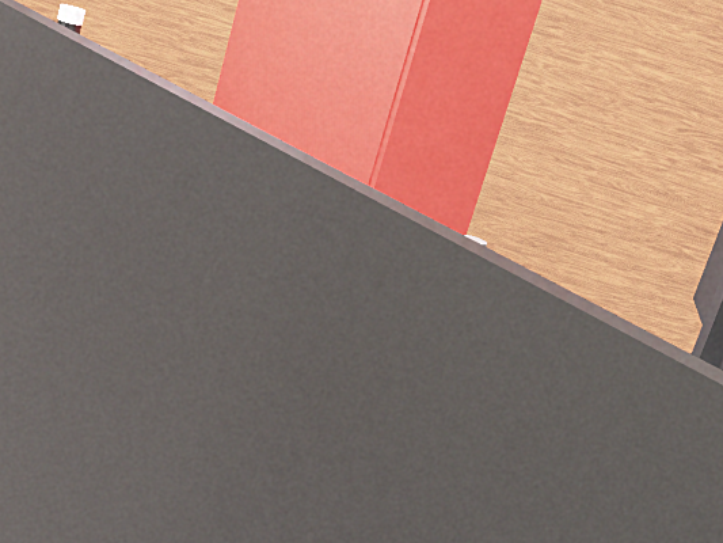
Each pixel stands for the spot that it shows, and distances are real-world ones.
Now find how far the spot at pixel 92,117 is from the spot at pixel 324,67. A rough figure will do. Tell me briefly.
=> I get 0.7 meters.
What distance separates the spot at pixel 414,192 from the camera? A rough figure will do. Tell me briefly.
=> 1.5 meters or so.
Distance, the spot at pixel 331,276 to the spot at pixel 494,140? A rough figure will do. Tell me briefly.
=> Straight line: 0.9 meters.
